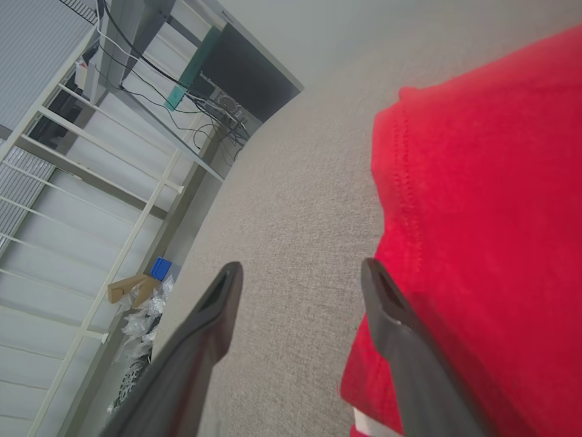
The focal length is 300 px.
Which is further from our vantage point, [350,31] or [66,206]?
[66,206]

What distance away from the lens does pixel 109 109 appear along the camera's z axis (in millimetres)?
1964

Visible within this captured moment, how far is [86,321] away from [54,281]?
0.985ft

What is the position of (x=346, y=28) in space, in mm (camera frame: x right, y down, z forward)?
(123, -420, 688)

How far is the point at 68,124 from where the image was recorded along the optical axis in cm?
177.7

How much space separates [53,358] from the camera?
5.694 feet

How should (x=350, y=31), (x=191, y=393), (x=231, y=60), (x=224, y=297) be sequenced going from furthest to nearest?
1. (x=231, y=60)
2. (x=350, y=31)
3. (x=224, y=297)
4. (x=191, y=393)

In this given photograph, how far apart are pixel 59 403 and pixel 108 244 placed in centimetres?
98.4

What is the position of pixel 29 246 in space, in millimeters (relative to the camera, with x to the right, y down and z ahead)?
(-1500, 161, 1711)

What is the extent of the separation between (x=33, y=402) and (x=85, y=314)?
568 millimetres

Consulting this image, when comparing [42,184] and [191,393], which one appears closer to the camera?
[191,393]

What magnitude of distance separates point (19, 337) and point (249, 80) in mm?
1906

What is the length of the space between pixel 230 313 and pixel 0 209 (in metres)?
2.185

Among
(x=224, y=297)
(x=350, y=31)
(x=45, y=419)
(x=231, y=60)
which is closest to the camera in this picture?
(x=224, y=297)

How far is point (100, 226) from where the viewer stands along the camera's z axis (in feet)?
6.362

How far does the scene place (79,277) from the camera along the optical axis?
184.2 cm

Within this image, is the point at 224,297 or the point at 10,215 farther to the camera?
the point at 10,215

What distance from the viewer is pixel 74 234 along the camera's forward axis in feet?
6.039

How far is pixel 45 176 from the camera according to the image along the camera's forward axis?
173.8 centimetres

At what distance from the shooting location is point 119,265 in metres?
1.959

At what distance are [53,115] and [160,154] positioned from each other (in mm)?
610

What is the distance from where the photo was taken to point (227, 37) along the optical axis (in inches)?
51.48

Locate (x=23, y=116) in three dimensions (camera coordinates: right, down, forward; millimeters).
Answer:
(-1458, -557, 1665)
